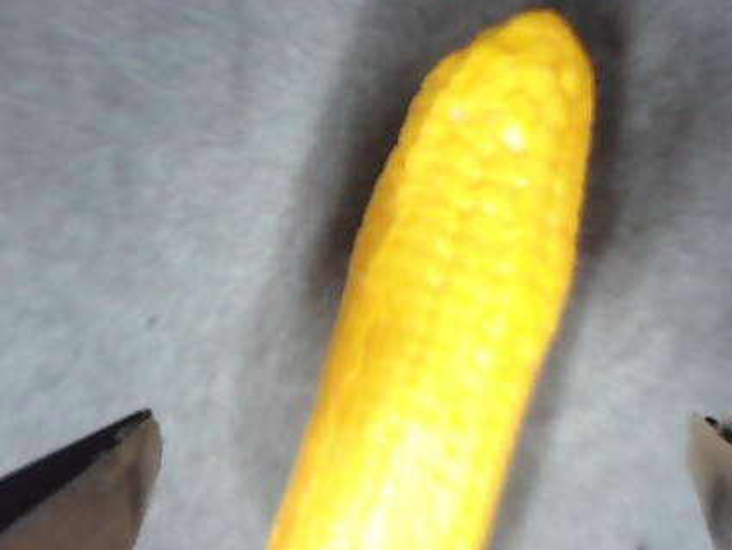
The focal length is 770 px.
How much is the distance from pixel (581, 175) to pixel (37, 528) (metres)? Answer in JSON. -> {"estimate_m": 0.097}
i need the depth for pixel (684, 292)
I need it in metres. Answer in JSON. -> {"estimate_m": 0.156}
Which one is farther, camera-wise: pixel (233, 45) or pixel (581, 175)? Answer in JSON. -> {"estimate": "pixel (233, 45)"}
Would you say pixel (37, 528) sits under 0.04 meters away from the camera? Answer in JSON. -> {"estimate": false}
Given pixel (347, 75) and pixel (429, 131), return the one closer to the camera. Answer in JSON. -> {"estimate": "pixel (429, 131)"}
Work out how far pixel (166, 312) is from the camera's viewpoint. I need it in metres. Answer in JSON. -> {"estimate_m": 0.179}
